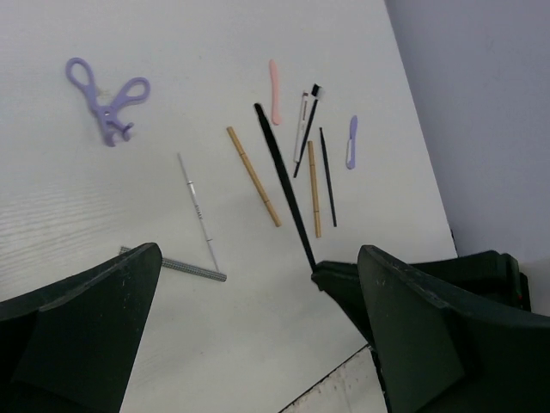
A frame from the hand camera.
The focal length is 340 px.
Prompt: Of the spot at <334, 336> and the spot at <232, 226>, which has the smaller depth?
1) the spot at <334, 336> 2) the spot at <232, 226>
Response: 2

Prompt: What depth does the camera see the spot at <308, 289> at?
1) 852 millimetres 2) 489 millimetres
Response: 2

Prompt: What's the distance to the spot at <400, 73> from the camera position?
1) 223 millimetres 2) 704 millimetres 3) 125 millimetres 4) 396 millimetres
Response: 2

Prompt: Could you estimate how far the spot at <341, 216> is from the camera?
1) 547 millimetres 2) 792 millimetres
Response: 1

